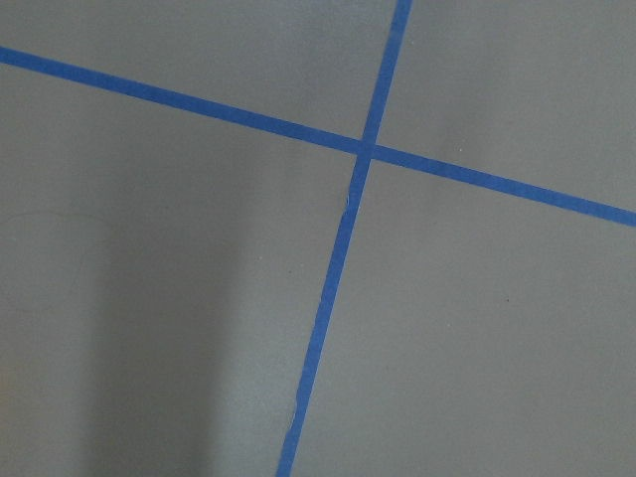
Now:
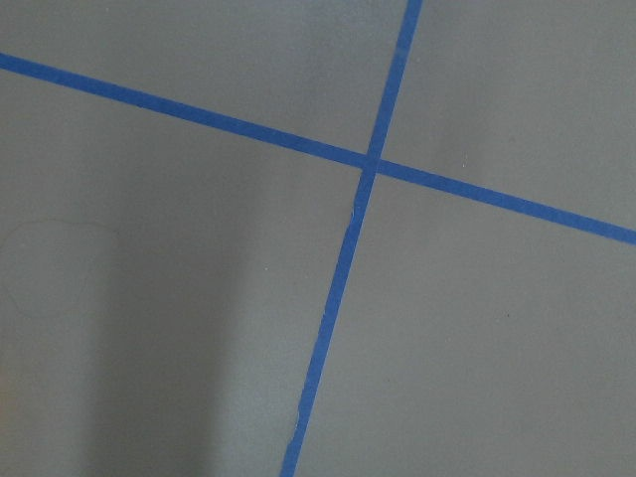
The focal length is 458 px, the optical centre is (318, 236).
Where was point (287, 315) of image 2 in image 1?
[283, 304]
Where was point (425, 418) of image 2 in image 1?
[424, 406]
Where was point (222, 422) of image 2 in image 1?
[220, 412]
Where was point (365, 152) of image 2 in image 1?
[359, 137]
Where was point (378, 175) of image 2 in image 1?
[373, 160]
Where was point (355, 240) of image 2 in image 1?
[351, 228]
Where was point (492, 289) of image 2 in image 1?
[490, 275]
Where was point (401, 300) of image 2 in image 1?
[399, 287]
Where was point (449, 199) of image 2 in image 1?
[446, 184]
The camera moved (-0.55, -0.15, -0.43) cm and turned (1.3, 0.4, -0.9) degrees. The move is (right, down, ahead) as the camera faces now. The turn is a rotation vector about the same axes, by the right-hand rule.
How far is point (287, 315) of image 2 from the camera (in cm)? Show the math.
Match in image 1: (283, 304)
Lens distortion: small
Without the rotation = (283, 304) rotated by (-1.3, -0.4, 0.9) degrees = (278, 314)
Shift in x = 278 - 287 = -9 px, too small to triangulate
Depth by eye ≈ 32.6 cm
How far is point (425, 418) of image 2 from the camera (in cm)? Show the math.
Match in image 1: (424, 406)
Lens distortion: small
Without the rotation = (424, 406) rotated by (-1.3, -0.4, 0.9) degrees = (419, 419)
Shift in x = 419 - 425 = -6 px, too small to triangulate
Depth by eye ≈ 33.6 cm
